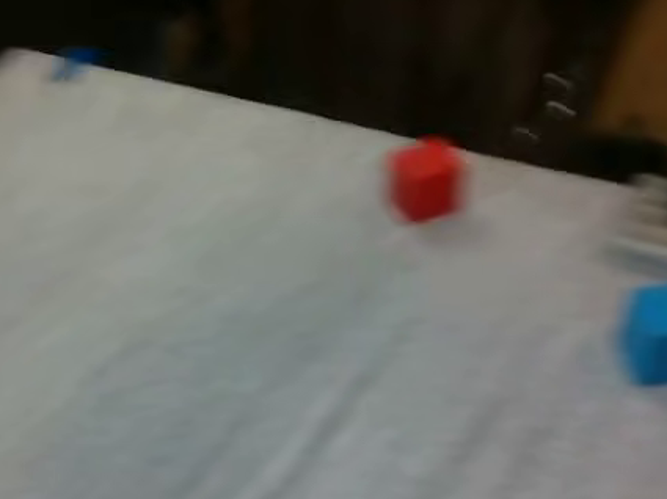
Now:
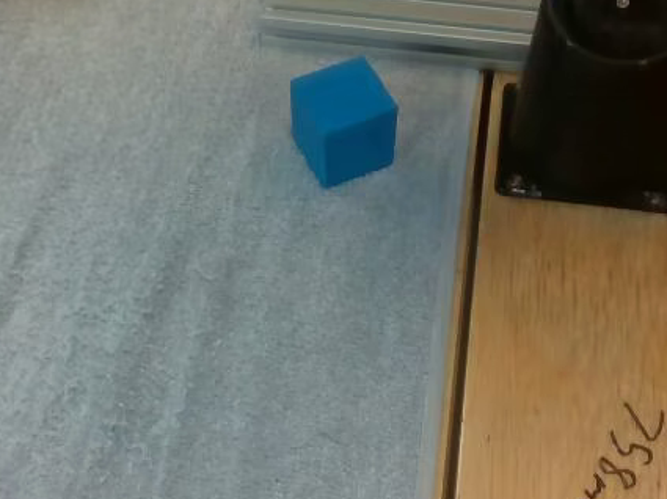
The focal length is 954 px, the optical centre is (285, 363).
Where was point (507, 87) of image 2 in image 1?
out of view
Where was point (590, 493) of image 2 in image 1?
out of view
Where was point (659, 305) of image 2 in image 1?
out of view
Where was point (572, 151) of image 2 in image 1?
out of view
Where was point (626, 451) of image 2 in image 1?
out of view
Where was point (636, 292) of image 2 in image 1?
out of view
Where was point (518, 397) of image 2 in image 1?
out of view
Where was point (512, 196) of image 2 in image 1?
out of view
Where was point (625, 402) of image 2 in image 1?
out of view
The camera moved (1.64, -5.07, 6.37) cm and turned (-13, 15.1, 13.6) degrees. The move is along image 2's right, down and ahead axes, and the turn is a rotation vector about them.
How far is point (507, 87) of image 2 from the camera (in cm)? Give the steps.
Match in image 1: out of view, so can't triangulate
Depth ≈ 52.2 cm
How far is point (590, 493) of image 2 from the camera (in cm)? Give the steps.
Match in image 1: out of view, so can't triangulate
Depth ≈ 40.2 cm
